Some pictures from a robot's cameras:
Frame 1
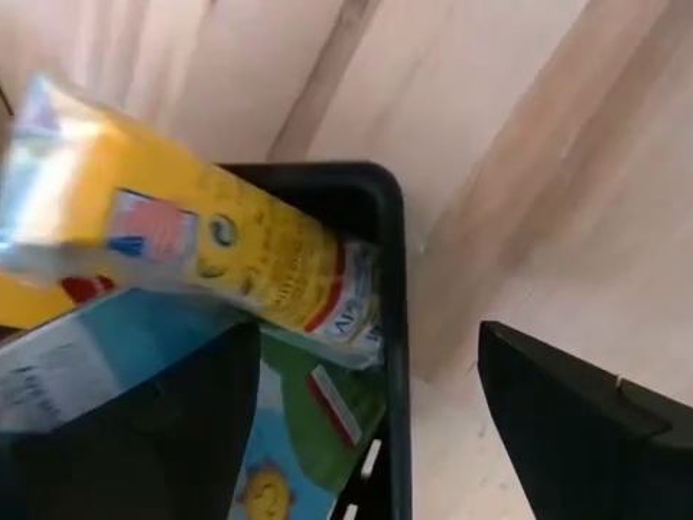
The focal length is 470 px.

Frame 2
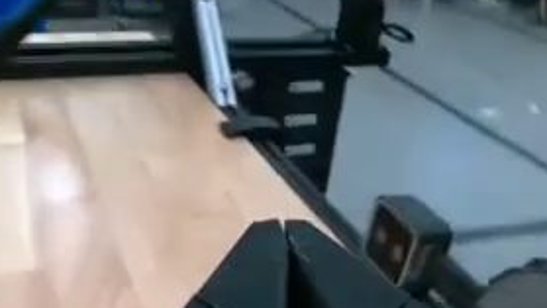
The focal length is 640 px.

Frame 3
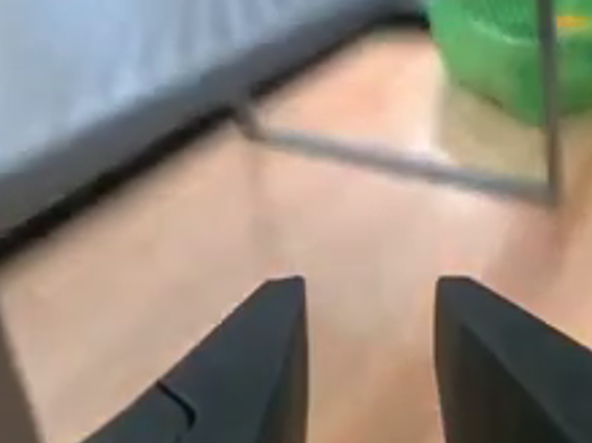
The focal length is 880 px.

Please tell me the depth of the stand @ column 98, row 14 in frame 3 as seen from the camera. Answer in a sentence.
Looking through the camera, the stand @ column 98, row 14 in frame 3 is about 12.7 inches away.
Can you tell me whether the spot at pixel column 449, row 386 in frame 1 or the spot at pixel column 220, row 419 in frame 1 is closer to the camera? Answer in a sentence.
Between the spot at pixel column 449, row 386 in frame 1 and the spot at pixel column 220, row 419 in frame 1, the one closer to the camera is the spot at pixel column 220, row 419 in frame 1.
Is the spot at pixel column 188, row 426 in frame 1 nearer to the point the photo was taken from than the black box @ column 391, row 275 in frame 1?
yes
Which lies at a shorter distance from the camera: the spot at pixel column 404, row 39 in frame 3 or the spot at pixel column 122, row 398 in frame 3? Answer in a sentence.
Of the spot at pixel column 404, row 39 in frame 3 and the spot at pixel column 122, row 398 in frame 3, the one in front from the camera's view is the spot at pixel column 122, row 398 in frame 3.
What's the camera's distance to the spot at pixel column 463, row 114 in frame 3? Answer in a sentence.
The spot at pixel column 463, row 114 in frame 3 sits 22.5 inches from the camera.
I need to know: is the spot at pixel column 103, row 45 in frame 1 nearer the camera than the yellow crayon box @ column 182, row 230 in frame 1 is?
no
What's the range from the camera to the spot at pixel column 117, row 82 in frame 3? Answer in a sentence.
The spot at pixel column 117, row 82 in frame 3 has a depth from the camera of 9.7 inches.
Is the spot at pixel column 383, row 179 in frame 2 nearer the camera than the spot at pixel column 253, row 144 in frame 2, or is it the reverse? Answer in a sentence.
Measured from the camera, the closer of the spot at pixel column 383, row 179 in frame 2 and the spot at pixel column 253, row 144 in frame 2 is the spot at pixel column 253, row 144 in frame 2.
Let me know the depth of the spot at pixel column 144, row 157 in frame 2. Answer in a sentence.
The range from the camera to the spot at pixel column 144, row 157 in frame 2 is 21.1 inches.
